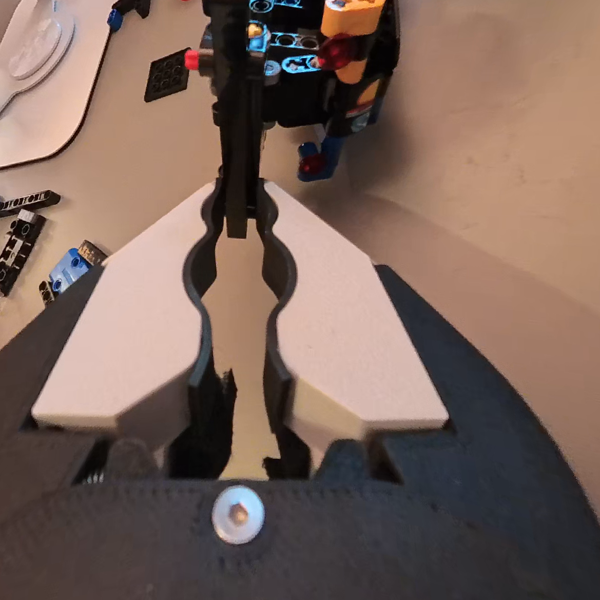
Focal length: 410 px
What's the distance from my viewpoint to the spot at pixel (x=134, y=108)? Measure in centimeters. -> I'd say 24 cm.
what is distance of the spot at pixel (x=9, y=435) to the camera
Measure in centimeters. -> Estimated at 6 cm.
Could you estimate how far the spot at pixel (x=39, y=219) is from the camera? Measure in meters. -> Around 0.24 m.
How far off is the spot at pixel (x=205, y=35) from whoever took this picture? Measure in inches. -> 4 in from the camera.
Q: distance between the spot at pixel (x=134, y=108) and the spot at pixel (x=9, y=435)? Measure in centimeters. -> It's about 24 cm.
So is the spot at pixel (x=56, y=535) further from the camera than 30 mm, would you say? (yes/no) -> Yes.
